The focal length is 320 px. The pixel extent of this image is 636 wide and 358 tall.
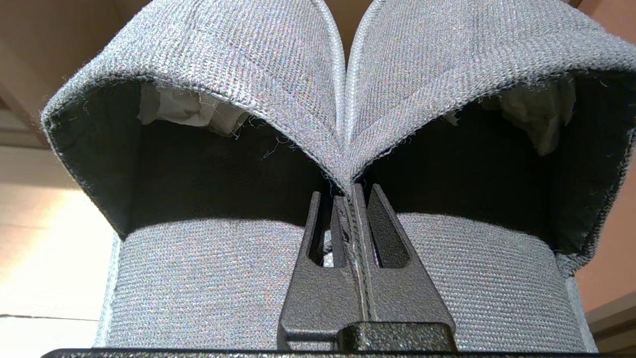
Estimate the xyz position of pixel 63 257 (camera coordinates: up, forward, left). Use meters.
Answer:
(-0.179, 0.745, 0.596)

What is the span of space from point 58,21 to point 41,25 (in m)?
0.06

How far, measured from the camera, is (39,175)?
882 mm

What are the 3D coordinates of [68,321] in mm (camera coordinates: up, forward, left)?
(-293, 663, 520)

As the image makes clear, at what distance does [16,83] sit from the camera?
78.6 cm

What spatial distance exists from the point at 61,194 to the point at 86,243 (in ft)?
0.62

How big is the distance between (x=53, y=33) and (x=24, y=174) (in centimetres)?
39.8

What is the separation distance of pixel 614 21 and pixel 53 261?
45.32 inches

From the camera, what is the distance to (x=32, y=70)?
0.82 m

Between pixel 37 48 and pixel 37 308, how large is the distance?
2.136 feet

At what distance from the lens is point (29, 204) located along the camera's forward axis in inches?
32.58

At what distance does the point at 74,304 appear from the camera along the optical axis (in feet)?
2.25

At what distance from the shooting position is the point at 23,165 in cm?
90.0

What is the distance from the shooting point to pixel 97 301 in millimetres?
688

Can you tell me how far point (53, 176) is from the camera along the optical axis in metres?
0.88

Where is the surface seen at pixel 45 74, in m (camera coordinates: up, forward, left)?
(0.290, 0.862, 0.741)

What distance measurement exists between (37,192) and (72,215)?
0.14 meters

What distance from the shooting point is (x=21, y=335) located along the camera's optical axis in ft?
2.12
